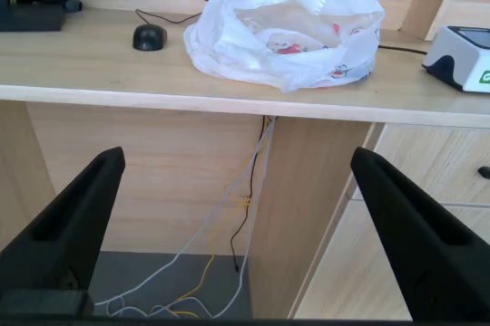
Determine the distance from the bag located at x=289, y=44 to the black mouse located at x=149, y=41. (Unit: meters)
0.221 m
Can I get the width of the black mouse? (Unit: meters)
0.052 m
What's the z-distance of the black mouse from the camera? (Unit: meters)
0.471 m
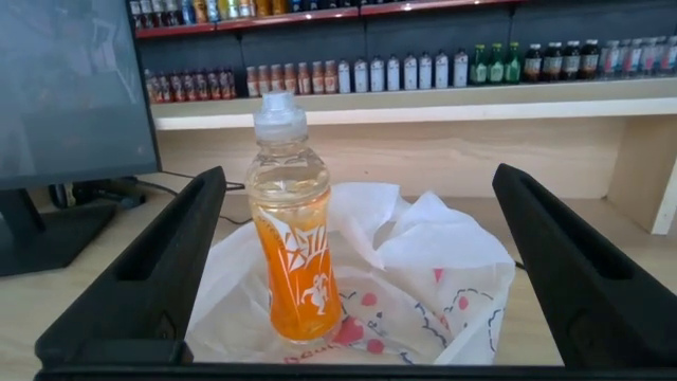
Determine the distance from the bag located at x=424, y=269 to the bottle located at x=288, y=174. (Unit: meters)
0.159 m
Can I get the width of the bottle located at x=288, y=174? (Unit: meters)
0.050 m
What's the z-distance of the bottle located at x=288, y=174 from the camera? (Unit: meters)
0.226 m
